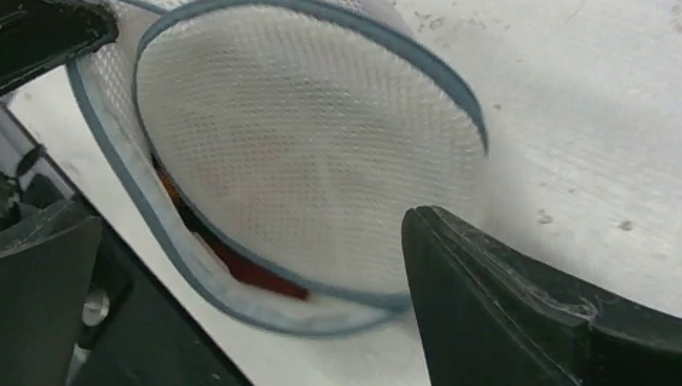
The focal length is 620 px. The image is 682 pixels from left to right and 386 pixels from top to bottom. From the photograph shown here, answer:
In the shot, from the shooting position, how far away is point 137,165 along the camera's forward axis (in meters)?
0.261

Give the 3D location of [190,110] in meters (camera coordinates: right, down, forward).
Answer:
(-0.062, -0.033, 0.245)

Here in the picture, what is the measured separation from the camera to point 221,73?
0.749ft

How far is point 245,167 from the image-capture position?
262 mm

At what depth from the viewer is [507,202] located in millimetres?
350

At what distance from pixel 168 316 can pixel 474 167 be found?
0.958ft

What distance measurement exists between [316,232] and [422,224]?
0.477 feet

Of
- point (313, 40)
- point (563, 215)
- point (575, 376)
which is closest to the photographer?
point (575, 376)

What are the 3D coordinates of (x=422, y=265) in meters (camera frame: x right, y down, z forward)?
(0.017, 0.015, 0.139)

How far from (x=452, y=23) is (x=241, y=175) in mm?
202

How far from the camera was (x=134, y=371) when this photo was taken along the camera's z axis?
0.450 metres

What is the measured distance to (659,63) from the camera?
1.084ft

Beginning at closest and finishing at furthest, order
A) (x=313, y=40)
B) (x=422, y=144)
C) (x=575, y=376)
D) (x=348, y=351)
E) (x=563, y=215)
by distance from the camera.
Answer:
(x=575, y=376), (x=313, y=40), (x=422, y=144), (x=563, y=215), (x=348, y=351)

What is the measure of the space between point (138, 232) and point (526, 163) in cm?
30.6

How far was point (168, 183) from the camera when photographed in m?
0.276

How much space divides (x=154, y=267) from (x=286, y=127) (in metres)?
0.277

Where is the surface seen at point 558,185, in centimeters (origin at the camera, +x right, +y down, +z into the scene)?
(11.1, -0.5, 33.9)

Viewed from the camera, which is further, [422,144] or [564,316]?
[422,144]

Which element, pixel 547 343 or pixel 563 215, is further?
pixel 563 215

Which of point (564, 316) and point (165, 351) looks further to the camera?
point (165, 351)

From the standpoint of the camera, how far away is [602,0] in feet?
1.163

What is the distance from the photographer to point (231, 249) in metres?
0.296

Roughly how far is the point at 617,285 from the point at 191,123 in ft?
0.698
